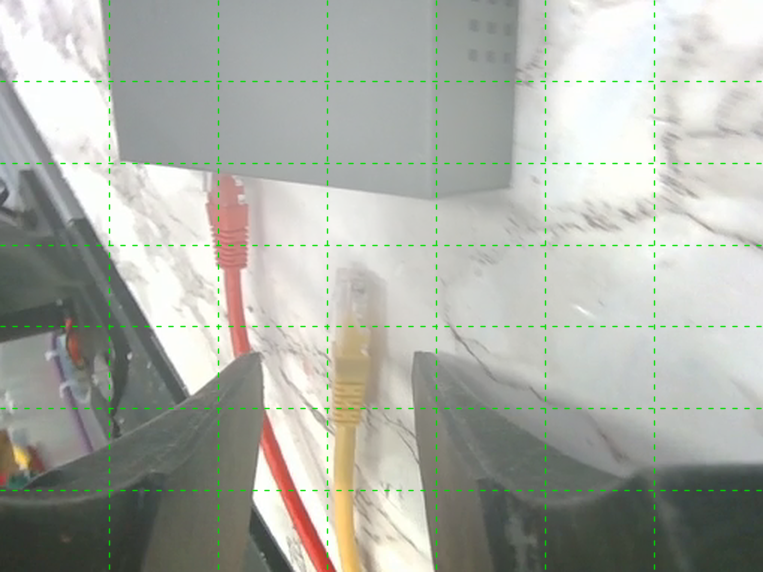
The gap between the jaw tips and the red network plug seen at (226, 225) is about 67 mm.
